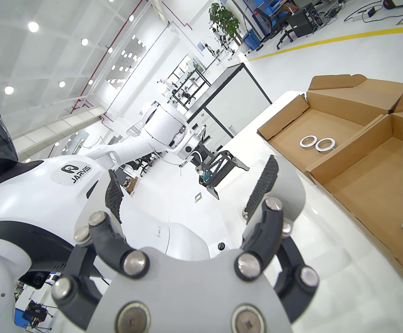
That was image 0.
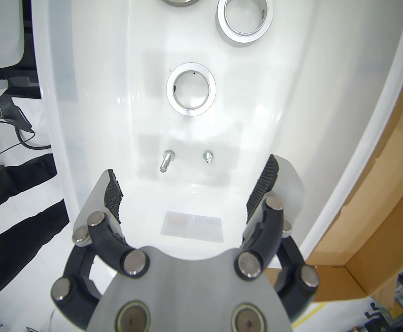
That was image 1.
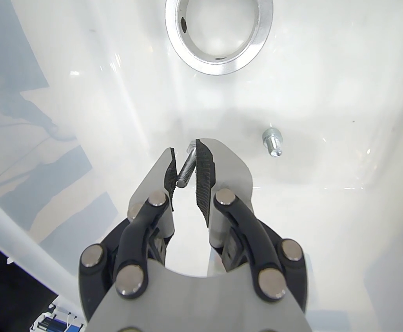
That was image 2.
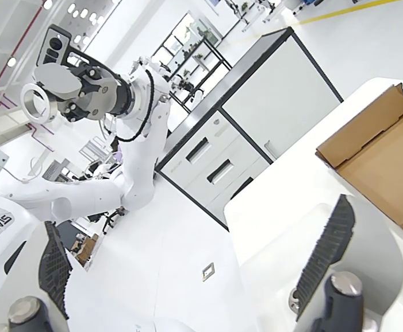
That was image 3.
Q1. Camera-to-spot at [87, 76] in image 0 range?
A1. 5.07m.

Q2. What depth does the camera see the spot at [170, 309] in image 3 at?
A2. 2.06m.

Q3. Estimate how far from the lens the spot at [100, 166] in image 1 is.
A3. 0.20m.

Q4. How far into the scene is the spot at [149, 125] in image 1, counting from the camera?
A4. 0.18m.

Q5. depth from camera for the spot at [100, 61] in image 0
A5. 5.03m.

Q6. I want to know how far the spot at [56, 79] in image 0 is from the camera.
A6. 4.15m.

